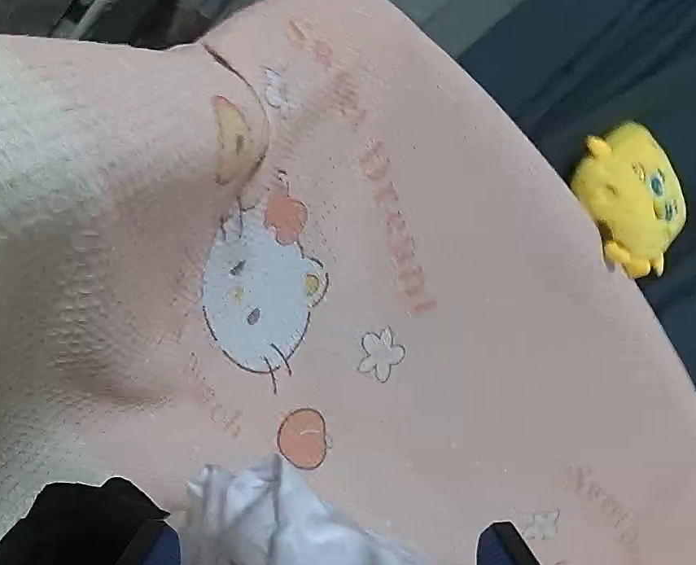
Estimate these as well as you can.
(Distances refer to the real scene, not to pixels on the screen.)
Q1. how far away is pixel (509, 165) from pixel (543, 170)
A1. Measured in 3D, the distance from pixel (543, 170) to pixel (509, 165) is 1.4 inches.

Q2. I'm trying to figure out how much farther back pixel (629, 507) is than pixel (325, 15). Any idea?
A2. Seen from the camera, pixel (629, 507) lies further off than pixel (325, 15) by about 6.2 inches.

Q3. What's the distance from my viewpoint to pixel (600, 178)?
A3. In camera coordinates, pixel (600, 178) has a depth of 19.6 inches.

